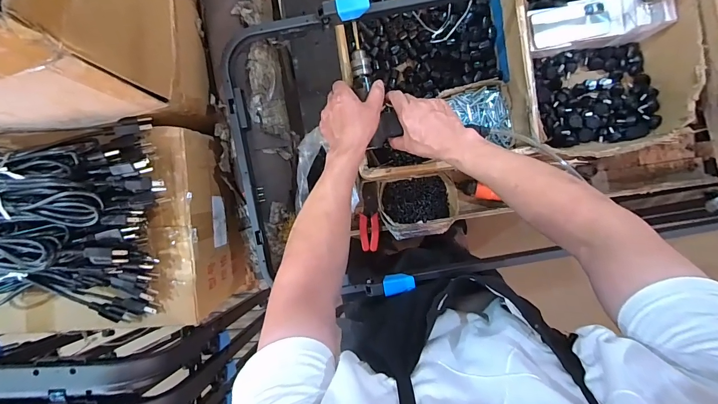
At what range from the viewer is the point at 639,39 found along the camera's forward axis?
77.5 centimetres

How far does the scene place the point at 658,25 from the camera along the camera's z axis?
0.720m

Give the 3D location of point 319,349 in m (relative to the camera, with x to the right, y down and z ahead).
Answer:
(-0.042, 0.157, 0.377)

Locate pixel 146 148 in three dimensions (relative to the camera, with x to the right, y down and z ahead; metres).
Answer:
(-0.342, -0.086, 0.573)

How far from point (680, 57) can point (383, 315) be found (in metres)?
0.792

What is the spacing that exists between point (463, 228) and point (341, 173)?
1021 mm

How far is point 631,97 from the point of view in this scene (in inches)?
31.08

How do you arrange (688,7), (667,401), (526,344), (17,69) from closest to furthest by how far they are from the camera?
(667,401)
(526,344)
(17,69)
(688,7)

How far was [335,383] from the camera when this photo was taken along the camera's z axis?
0.318 m

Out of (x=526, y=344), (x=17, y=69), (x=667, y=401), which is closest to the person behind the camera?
(x=667, y=401)

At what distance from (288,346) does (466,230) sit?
117.7 centimetres

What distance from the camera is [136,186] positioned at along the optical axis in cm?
54.4

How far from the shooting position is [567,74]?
810 millimetres

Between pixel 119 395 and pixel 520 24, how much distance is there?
0.890 m

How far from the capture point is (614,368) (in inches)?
10.95

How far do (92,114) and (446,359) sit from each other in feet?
1.890

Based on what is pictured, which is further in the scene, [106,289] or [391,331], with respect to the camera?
[106,289]

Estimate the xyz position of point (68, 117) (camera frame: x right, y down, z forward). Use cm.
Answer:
(-41.5, -12.1, 50.8)

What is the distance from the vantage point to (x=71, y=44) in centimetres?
37.3

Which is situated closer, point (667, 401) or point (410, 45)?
point (667, 401)

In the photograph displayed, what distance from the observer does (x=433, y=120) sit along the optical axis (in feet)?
1.843

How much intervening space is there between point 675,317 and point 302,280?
1.239 ft

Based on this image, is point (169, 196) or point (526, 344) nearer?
point (526, 344)
